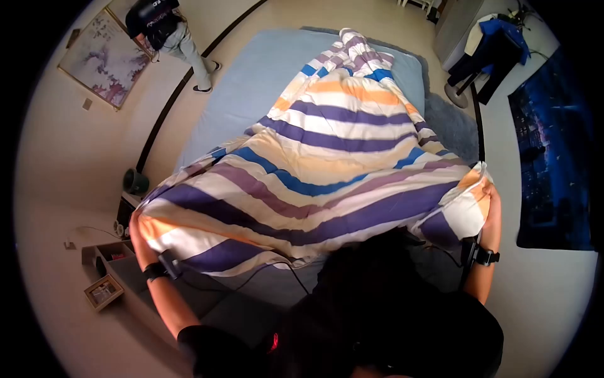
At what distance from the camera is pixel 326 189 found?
0.901 metres

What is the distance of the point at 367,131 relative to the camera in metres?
0.940

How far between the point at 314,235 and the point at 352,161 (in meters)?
0.468

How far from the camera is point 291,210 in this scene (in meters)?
0.838

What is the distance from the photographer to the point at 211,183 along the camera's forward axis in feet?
1.806

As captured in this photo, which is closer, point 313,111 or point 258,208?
point 258,208

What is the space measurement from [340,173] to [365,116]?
13.84 inches

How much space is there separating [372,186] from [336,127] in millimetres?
430

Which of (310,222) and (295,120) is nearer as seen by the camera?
(310,222)

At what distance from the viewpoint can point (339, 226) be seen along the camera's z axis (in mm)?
608

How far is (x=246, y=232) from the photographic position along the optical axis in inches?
26.94

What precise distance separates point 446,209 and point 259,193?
0.636 meters

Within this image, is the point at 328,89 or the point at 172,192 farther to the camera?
the point at 328,89

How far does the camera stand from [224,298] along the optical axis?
775mm

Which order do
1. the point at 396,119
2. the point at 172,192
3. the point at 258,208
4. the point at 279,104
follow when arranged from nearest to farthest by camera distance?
1. the point at 172,192
2. the point at 258,208
3. the point at 396,119
4. the point at 279,104

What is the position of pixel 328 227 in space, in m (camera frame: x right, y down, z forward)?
(0.067, 0.083, 0.645)

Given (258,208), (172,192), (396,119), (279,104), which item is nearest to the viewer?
(172,192)

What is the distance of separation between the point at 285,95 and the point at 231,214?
0.783 meters

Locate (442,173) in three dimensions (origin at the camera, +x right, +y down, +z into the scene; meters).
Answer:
(0.339, -0.073, 0.401)

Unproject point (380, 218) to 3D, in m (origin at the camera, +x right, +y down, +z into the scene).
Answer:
(0.195, 0.043, 0.501)

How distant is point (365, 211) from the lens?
545 mm

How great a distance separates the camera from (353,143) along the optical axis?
3.174 ft

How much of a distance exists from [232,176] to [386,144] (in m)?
0.750
